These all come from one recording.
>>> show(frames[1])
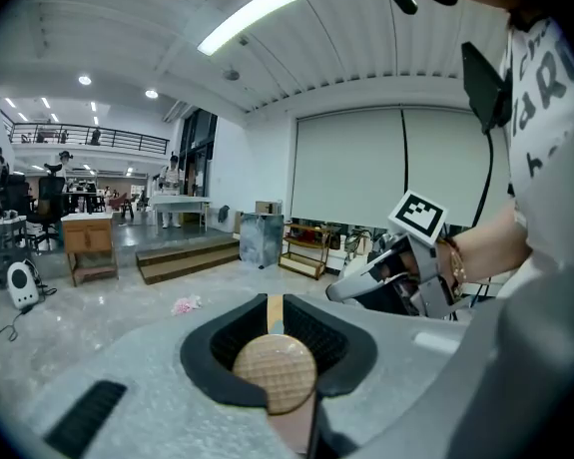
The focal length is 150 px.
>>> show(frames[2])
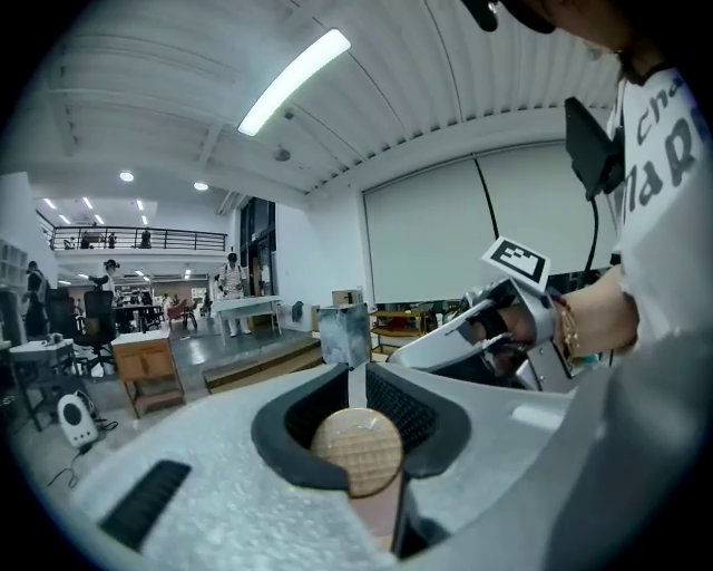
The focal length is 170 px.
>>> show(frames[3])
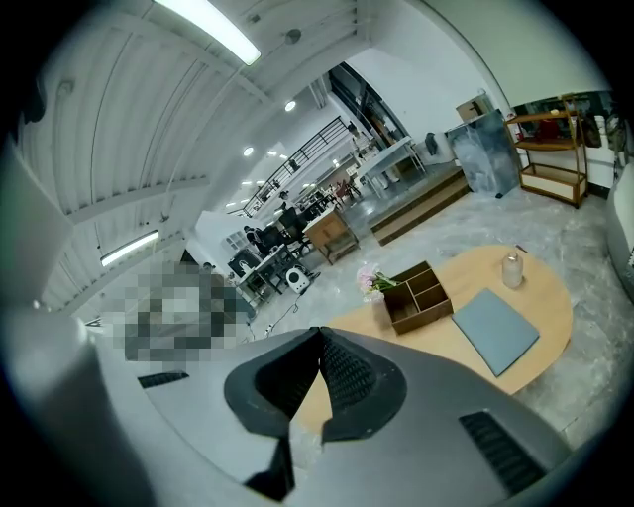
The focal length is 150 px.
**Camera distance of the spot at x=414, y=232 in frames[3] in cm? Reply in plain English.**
Roughly 168 cm.

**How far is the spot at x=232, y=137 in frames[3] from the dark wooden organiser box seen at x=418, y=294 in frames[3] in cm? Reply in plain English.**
Approximately 333 cm.

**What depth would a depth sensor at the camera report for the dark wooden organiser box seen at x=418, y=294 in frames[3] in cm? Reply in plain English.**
Depth: 42 cm.

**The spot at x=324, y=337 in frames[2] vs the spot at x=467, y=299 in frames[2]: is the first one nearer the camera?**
no

